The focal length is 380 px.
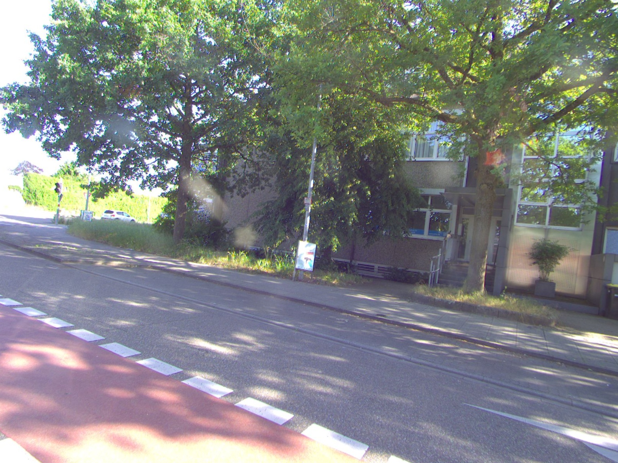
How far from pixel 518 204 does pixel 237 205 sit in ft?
51.8

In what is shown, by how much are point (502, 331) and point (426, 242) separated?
437 inches

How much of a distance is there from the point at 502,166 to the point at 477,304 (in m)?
4.75

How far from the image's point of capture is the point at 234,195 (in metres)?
25.0

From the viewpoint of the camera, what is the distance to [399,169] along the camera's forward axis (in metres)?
14.8

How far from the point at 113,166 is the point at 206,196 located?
6.32m

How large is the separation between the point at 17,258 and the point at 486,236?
13244 millimetres

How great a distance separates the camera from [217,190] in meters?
23.1

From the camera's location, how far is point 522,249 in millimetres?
17048

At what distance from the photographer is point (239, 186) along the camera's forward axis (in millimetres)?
21742

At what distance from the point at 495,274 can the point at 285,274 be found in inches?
346

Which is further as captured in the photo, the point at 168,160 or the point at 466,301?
the point at 168,160

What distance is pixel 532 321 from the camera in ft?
30.2

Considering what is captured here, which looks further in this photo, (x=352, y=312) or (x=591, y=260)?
(x=591, y=260)

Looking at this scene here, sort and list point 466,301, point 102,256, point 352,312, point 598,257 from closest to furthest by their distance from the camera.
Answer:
point 352,312 < point 466,301 < point 102,256 < point 598,257

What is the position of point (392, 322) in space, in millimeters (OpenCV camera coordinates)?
(1745, 1832, 8029)

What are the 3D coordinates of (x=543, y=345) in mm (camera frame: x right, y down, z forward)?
(4456, 2100, 7445)

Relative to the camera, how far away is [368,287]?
43.5 feet

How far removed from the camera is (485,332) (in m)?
7.94

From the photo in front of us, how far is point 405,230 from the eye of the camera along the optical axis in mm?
16741

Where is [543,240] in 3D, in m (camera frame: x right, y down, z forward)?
(9.91, 0.38, 16.69)

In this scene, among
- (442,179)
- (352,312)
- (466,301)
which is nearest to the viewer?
(352,312)
